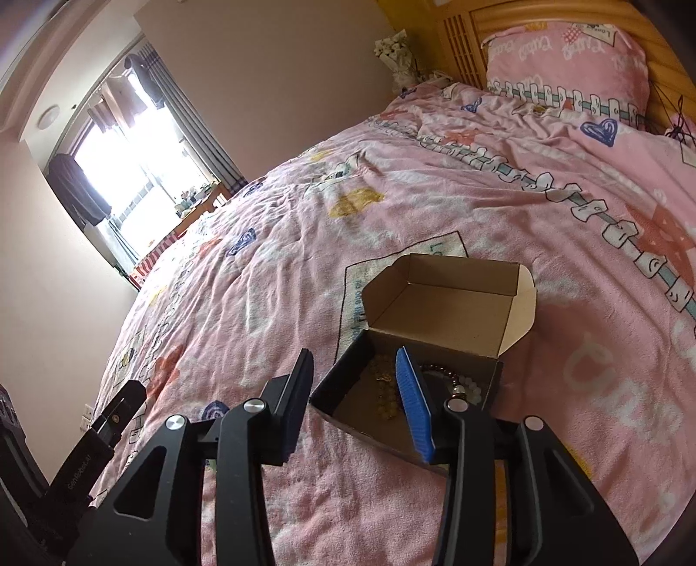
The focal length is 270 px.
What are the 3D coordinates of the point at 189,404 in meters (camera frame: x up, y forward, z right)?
(-0.202, 0.366, -0.277)

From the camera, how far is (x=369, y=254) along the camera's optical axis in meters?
0.424

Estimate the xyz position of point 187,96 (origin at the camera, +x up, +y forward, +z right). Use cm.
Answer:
(133.9, 124.7, -114.4)

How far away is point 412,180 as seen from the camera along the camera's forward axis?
20.25 inches

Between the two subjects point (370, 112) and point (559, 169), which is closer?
point (559, 169)

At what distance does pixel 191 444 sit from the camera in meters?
0.062

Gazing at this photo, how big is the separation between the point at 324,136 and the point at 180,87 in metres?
1.168

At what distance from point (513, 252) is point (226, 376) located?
44.8cm

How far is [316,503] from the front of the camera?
0.206 metres

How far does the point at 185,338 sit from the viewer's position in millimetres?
518

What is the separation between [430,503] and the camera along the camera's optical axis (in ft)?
0.539

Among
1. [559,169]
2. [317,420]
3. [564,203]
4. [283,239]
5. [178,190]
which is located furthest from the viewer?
[178,190]

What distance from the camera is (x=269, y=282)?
504 millimetres

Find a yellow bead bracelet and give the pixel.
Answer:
(385, 392)

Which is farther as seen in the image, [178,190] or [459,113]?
[178,190]

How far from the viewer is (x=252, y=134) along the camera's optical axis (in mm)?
1560

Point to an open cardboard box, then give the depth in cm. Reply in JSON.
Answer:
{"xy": [439, 313], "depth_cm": 28.2}

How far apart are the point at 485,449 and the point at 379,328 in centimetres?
22.4

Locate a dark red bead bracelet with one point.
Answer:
[454,378]
